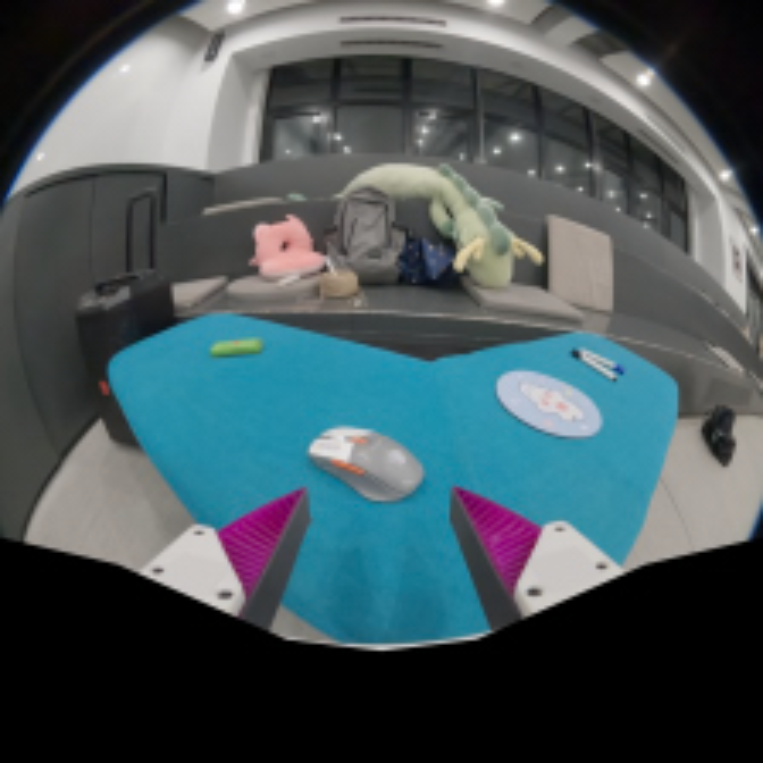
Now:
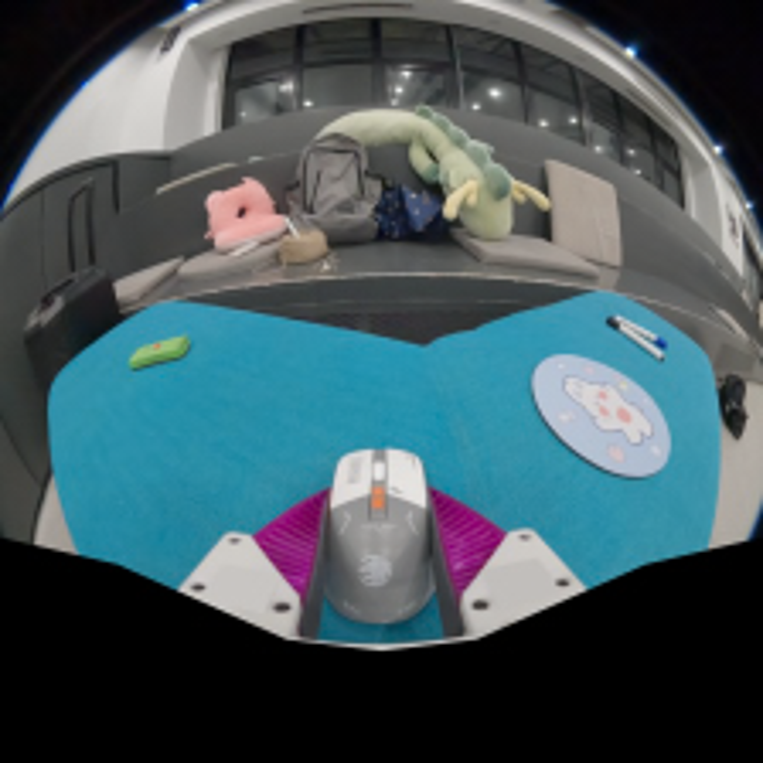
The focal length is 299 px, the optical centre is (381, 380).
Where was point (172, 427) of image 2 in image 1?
[262, 390]
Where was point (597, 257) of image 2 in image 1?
[589, 303]
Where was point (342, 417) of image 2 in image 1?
[378, 391]
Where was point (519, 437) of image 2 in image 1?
[482, 408]
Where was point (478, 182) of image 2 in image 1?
[484, 239]
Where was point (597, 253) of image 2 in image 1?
[589, 300]
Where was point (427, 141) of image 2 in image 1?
[446, 199]
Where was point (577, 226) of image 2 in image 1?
[572, 276]
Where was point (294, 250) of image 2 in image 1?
[332, 286]
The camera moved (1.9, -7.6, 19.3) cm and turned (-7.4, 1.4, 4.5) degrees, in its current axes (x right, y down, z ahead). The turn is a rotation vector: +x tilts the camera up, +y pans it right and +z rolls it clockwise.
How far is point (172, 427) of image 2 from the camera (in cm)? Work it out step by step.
Same point in image 1: (262, 390)
Lens distortion: too large to triangulate
Estimated depth ≈ 25.3 cm
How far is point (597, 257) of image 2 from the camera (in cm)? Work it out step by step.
Same point in image 1: (589, 303)
Lens distortion: too large to triangulate
Estimated depth ≈ 105.2 cm
